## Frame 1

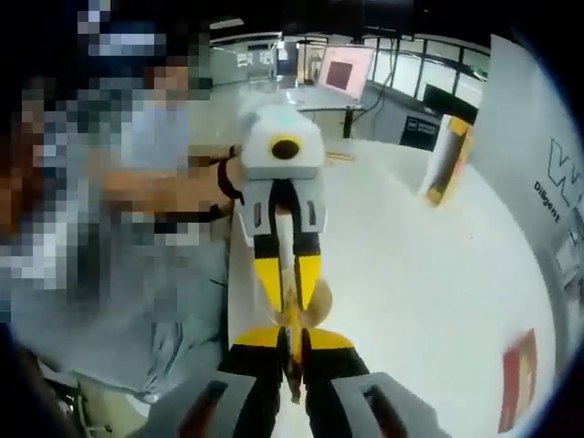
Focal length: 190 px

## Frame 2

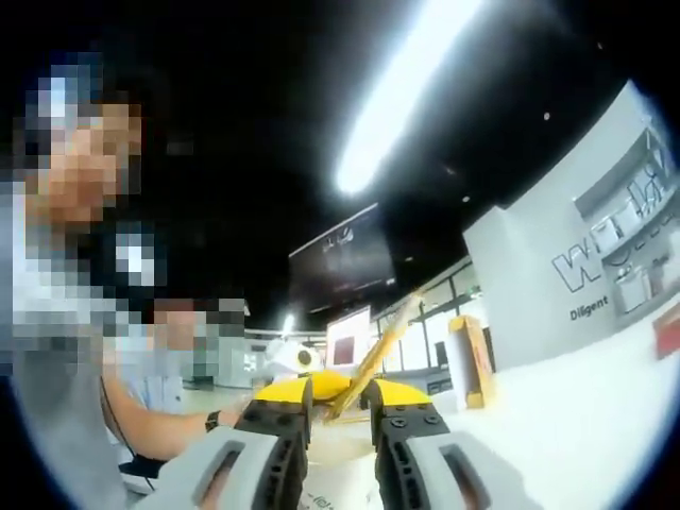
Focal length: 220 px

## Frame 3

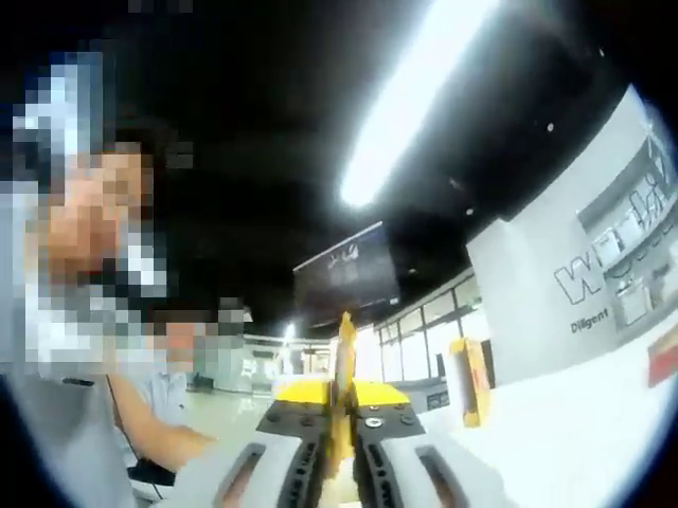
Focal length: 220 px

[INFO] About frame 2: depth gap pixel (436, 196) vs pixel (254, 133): 844 millimetres
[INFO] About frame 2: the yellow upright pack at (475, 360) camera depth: 448 millimetres
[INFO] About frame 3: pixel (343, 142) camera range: 1790 millimetres
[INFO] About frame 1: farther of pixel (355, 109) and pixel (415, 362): pixel (355, 109)
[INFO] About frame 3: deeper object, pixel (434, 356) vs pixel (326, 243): pixel (434, 356)
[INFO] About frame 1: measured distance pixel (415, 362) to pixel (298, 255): 255 millimetres
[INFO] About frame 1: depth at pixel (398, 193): 436 millimetres
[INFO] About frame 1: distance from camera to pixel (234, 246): 327 millimetres
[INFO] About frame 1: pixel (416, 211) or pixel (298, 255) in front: pixel (298, 255)
